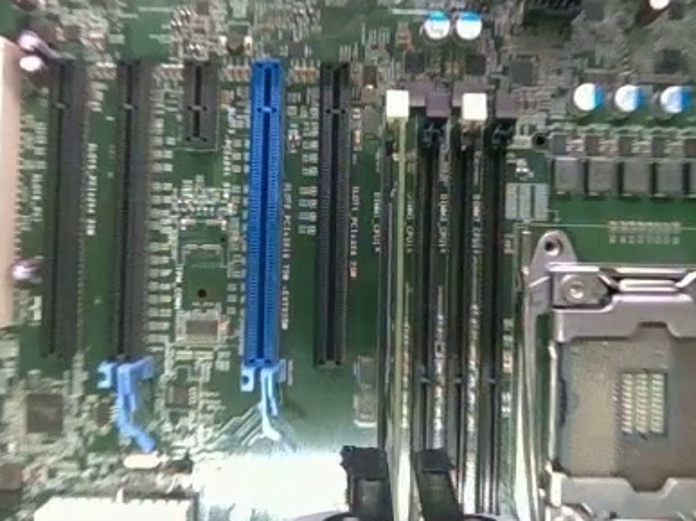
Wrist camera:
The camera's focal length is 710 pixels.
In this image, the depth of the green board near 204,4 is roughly 21.5 centimetres.
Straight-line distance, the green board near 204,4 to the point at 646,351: 17.2 centimetres.
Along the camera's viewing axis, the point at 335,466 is 21.9 centimetres out.
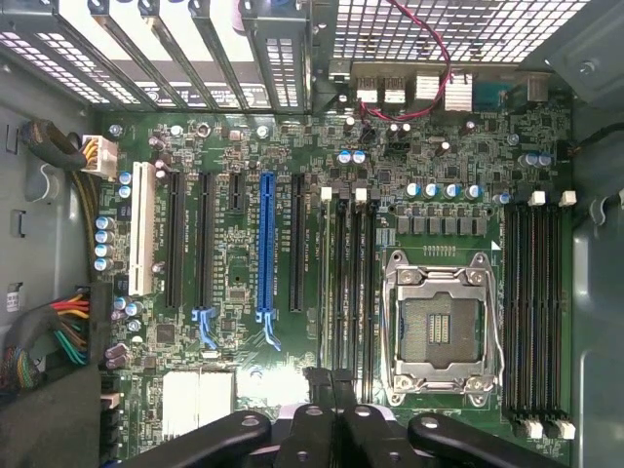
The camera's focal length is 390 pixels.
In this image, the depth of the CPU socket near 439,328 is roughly 25.4 centimetres.
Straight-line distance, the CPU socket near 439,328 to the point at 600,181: 13.5 centimetres.
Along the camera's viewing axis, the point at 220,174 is 26.0 centimetres out.
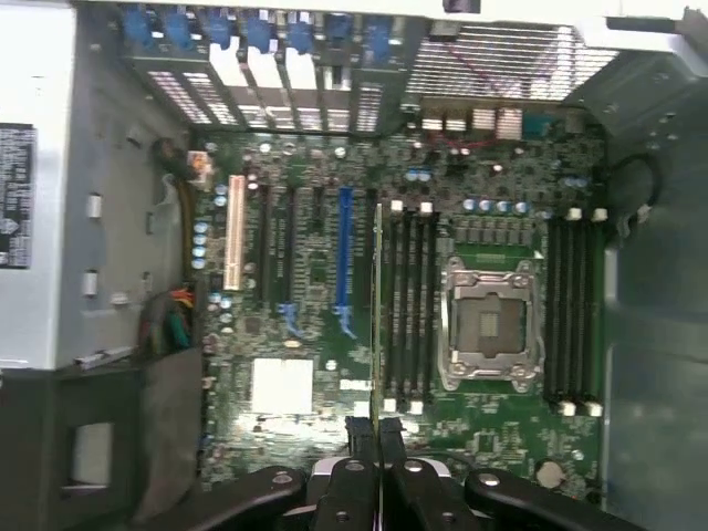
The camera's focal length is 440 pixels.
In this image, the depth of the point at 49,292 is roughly 19.0 centimetres.
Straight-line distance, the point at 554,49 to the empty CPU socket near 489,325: 19.3 centimetres.
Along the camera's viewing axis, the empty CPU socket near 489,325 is 33.7 centimetres out.
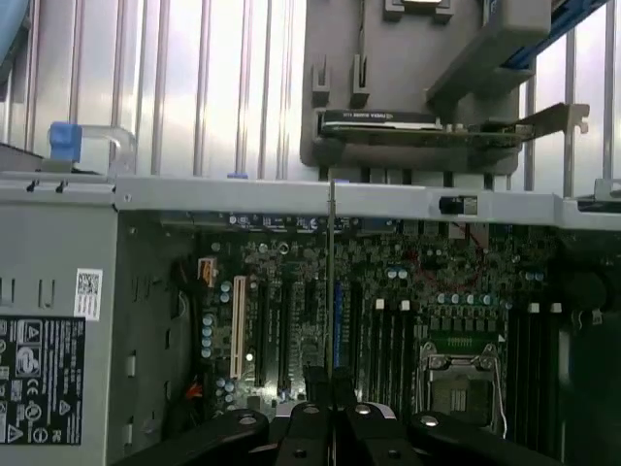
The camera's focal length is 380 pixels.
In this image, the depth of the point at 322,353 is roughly 33.8 centimetres.
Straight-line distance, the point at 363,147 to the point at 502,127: 11.9 centimetres.
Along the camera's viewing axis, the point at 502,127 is 32.3 centimetres out.
